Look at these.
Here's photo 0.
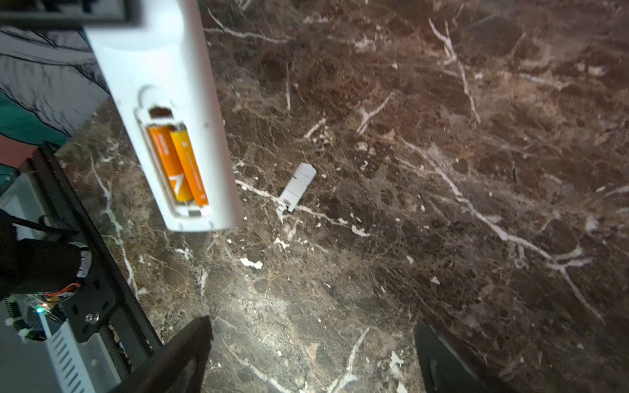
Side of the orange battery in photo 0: left.
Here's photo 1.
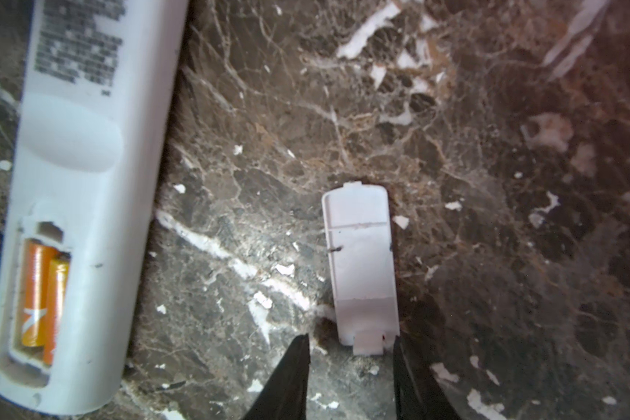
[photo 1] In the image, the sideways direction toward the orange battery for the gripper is left.
